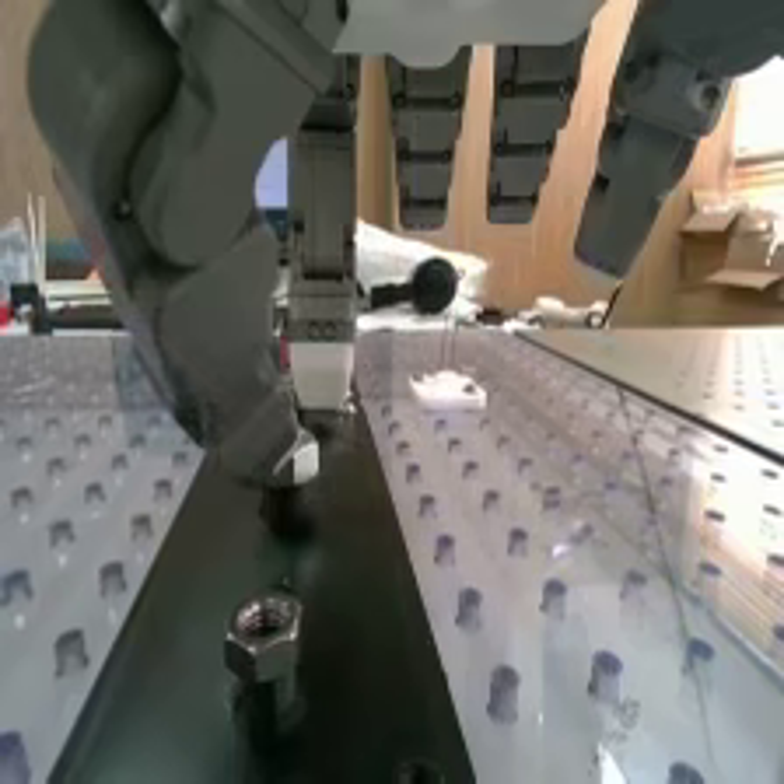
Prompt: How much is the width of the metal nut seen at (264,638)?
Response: roughly 0.5 inches

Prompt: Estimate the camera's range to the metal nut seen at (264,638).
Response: roughly 3.3 inches

